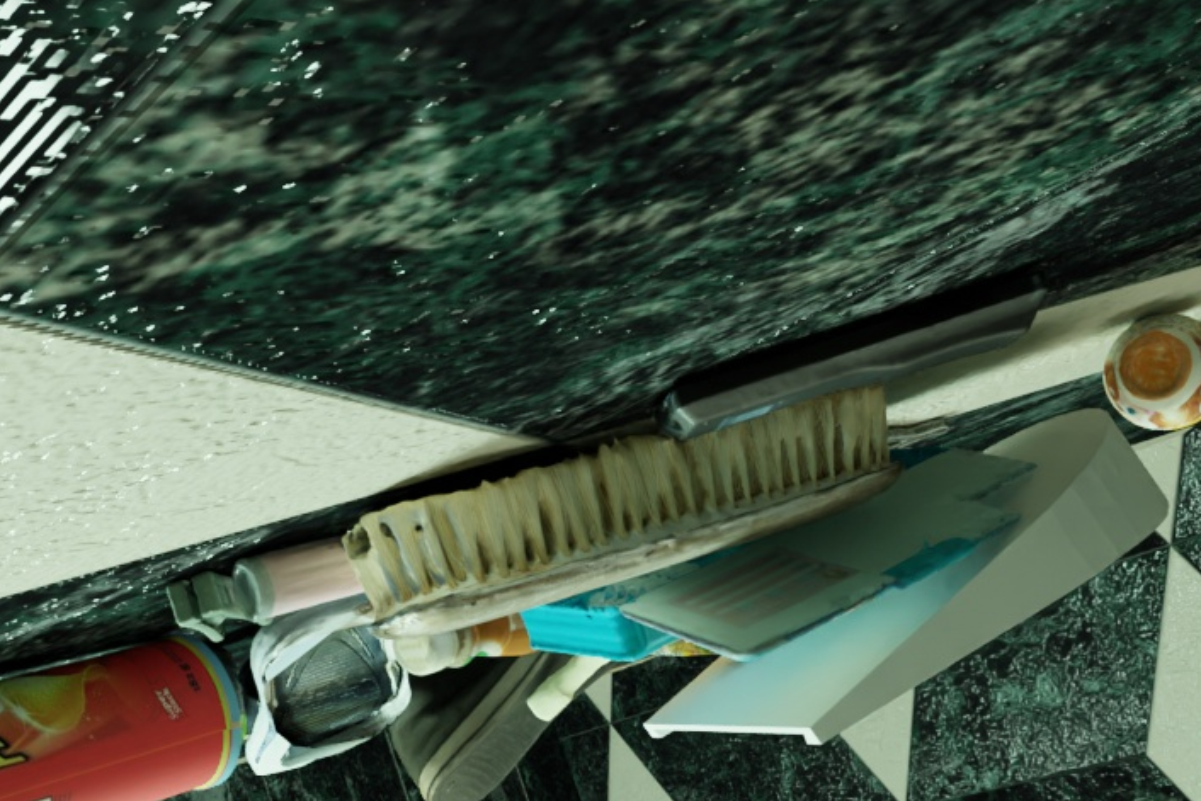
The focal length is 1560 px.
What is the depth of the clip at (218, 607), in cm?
67.1
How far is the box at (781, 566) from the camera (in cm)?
75.0
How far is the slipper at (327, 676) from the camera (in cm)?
93.3
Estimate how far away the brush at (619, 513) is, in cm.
66.9
